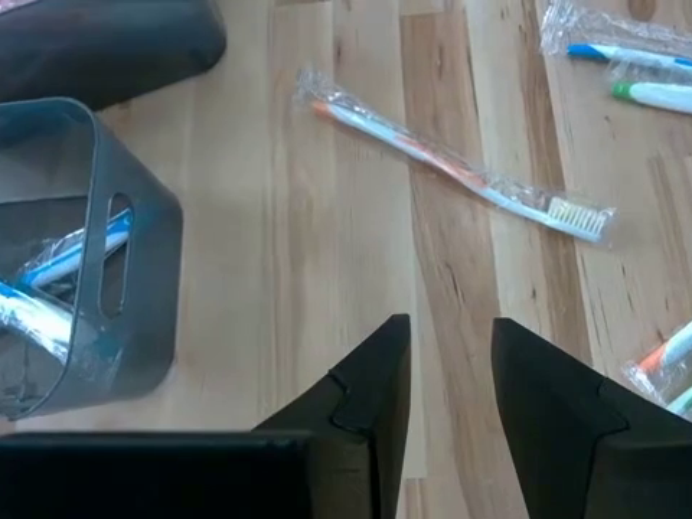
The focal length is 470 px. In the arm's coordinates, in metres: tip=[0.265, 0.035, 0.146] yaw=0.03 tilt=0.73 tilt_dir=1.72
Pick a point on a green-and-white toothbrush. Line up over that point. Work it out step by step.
Green-and-white toothbrush: at (679, 98)
Where the gripper would land: (467, 401)
Gap right in the picture ≈ 0.130 m
Gap up in the picture ≈ 0.165 m
Picture right, in the arm's axes = (cos(yaw), sin(yaw)) = (cos(0.03), sin(0.03)) = (1.000, 0.030)
Picture up, in the arm's axes = (-sin(yaw), cos(yaw)) = (-0.030, 1.000)
Move = gap right · picture right + gap up · picture up = 0.130 · (1.000, 0.030) + 0.165 · (-0.030, 1.000) = (0.125, 0.169) m
Goal = tip + move = (0.265, 0.035) + (0.125, 0.169) = (0.390, 0.204) m
Distance to move = √(0.125² + 0.169²) = 0.210 m
Lined up already (within 0.02 m)? 0.210 ≥ 0.02, so no
